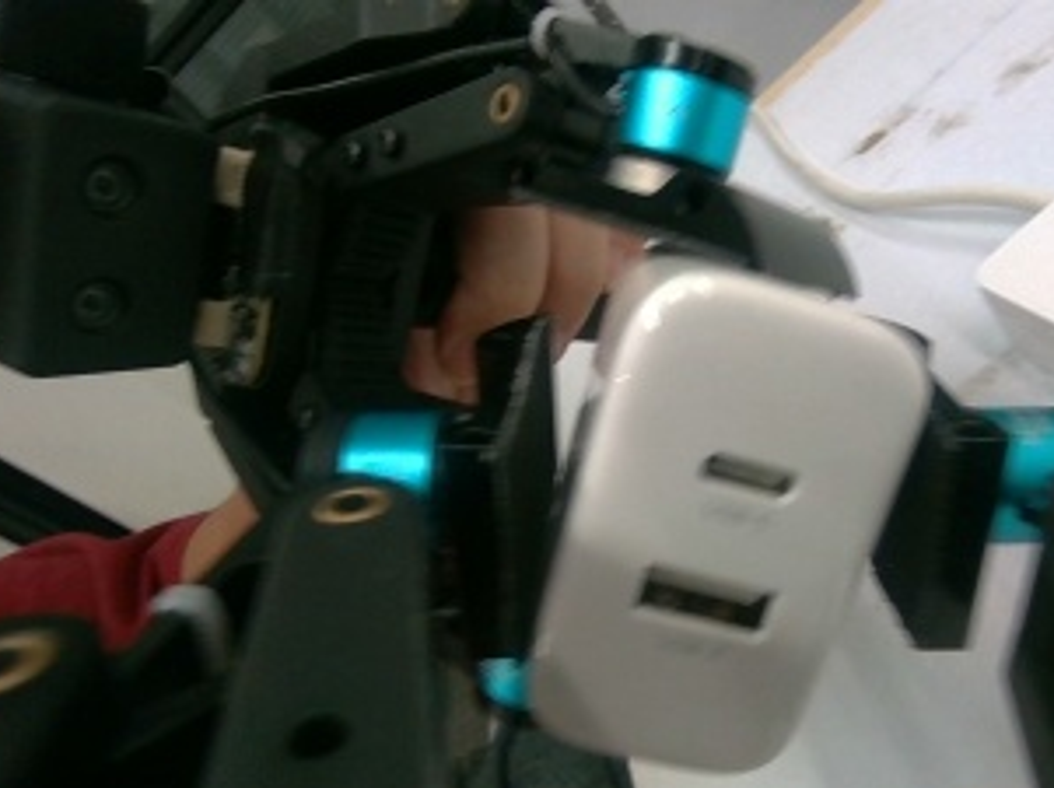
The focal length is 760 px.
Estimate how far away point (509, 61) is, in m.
0.12
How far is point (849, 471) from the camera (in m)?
0.08
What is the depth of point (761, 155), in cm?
45.4
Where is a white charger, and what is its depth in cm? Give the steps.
Position in the image: (754, 408)
Edge pixels: (666, 760), (784, 288)
Size in the image = √((784 - 666)² + (760 - 288)²) = 487 px
True size ≈ 5.7 cm
Distance from the camera = focal length × true size / size in the image = 760 × 5.7 / 487 = 8.9 cm
